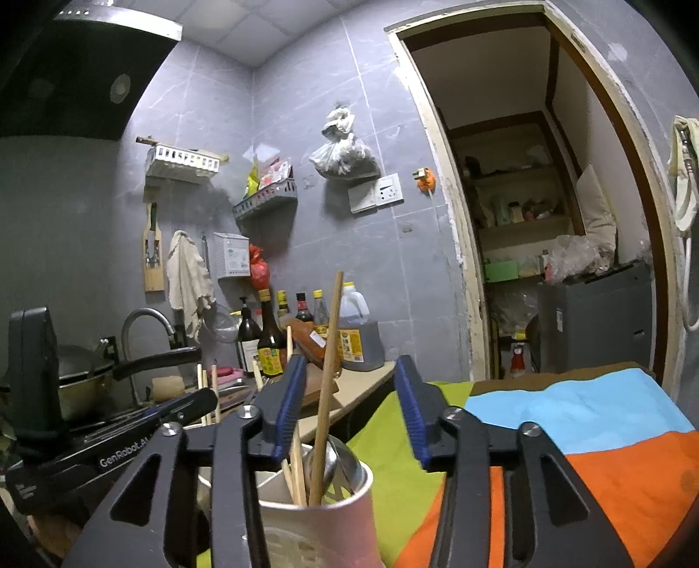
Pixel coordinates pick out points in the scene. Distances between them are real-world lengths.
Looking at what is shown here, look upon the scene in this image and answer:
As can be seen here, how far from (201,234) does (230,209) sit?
177 millimetres

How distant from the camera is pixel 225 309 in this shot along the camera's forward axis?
34.88 inches

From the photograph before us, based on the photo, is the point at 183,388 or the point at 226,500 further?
the point at 183,388

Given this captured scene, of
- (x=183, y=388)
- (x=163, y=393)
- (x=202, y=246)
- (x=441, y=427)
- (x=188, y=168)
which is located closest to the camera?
(x=441, y=427)

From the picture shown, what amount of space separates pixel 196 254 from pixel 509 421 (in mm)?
924

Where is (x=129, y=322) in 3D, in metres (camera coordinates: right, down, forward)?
(-0.507, 0.071, 0.471)

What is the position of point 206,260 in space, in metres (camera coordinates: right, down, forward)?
(-0.486, -0.111, 0.841)

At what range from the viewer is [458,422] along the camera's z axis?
0.259 feet

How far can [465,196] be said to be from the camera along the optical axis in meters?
0.717

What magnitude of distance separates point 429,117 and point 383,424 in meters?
0.815

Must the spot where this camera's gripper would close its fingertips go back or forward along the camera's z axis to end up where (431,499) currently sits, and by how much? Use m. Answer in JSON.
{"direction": "forward", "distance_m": 0.073}

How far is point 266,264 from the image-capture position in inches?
38.18

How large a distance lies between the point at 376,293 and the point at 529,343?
125.4cm

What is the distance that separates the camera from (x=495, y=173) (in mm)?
1603

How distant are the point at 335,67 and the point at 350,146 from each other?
0.492 metres

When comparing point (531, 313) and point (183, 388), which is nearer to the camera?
point (183, 388)

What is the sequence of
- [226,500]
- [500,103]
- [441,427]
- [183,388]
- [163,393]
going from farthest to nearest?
[500,103] > [183,388] > [163,393] > [441,427] > [226,500]

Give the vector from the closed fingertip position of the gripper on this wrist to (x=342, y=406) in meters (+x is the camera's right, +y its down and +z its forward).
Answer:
(-0.009, 0.192, 0.374)

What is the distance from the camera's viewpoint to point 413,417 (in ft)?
0.300

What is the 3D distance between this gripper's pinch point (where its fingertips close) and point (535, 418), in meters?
0.314

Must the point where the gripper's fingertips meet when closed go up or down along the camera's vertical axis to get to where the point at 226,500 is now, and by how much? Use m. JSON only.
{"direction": "down", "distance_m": 0.017}

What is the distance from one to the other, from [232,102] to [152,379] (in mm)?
1216

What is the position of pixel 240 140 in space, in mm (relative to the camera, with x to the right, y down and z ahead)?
(-480, -682, 1002)

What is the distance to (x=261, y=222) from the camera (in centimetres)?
103.8

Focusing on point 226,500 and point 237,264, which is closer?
point 226,500

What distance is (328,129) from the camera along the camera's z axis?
73.1cm

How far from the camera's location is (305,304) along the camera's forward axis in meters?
0.886
